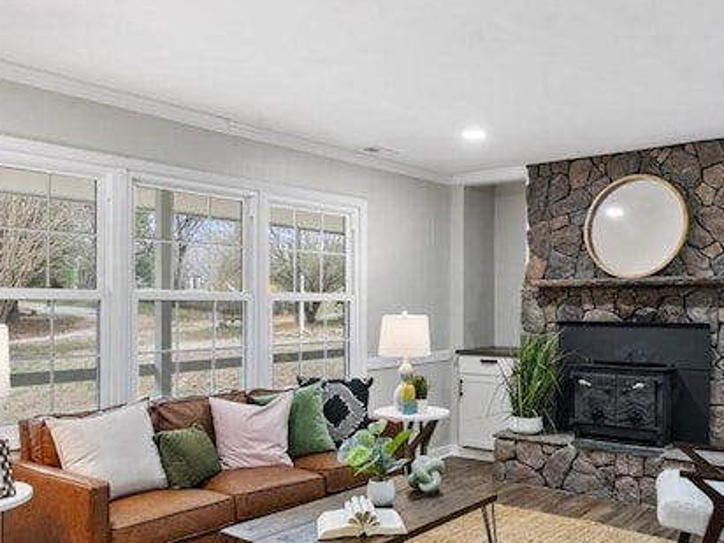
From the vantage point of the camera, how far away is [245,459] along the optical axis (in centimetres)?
379

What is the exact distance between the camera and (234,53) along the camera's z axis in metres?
3.32

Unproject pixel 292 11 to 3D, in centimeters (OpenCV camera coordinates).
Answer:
(-27, -103, 283)

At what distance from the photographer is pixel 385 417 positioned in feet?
14.7

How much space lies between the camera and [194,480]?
3474mm

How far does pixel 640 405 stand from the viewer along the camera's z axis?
4706mm

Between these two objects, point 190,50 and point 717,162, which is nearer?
point 190,50

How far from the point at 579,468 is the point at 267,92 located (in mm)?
3289

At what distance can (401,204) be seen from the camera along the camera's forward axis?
19.0ft

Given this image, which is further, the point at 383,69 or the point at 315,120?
the point at 315,120

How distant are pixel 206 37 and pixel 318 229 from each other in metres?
2.23

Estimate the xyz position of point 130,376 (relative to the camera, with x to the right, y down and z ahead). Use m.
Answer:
(-1.29, 0.60, 3.94)

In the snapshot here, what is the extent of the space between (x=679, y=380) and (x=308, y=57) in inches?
134

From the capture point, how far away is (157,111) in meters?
4.14

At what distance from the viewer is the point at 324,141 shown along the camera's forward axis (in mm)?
5007

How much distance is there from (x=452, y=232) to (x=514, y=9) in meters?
3.66

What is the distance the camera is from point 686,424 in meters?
4.67

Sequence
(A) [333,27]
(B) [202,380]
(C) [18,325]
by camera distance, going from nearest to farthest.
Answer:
(A) [333,27]
(C) [18,325]
(B) [202,380]

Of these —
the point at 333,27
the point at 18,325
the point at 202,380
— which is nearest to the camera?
the point at 333,27

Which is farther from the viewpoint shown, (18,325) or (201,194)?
(201,194)

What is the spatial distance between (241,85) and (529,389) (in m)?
3.06

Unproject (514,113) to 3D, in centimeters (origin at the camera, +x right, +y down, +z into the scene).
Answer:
(94, -96, 418)

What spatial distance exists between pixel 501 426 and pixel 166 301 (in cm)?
299
